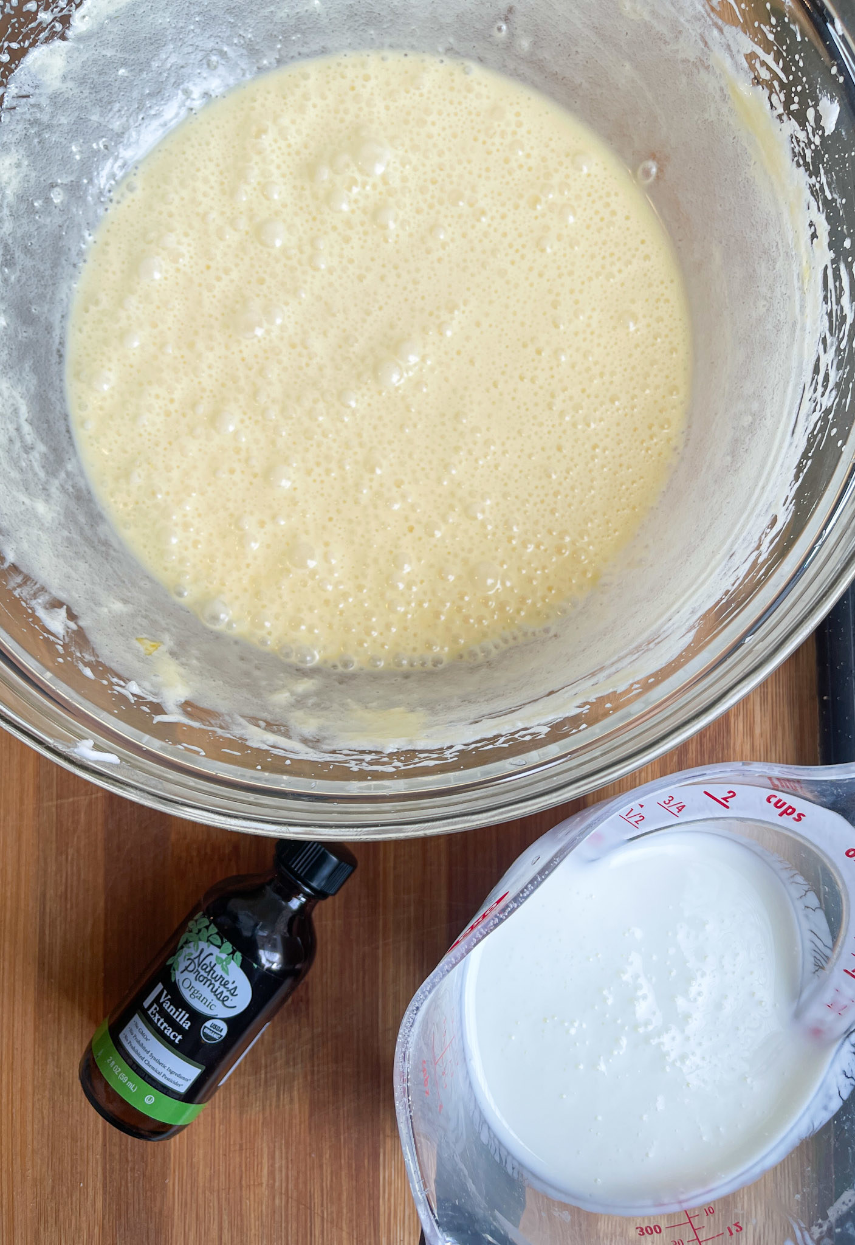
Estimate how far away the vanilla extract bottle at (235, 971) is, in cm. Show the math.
Edges: (334, 842), (111, 1124)
Physical size ≈ 10.2 cm
Size in pixels = sqrt((334 - 111)^2 + (1124 - 842)^2) = 360 px
Focal length ≈ 1240 px
Distance = focal length * physical size / size in pixels = 1240 * 10.2 / 360 = 35.1 cm
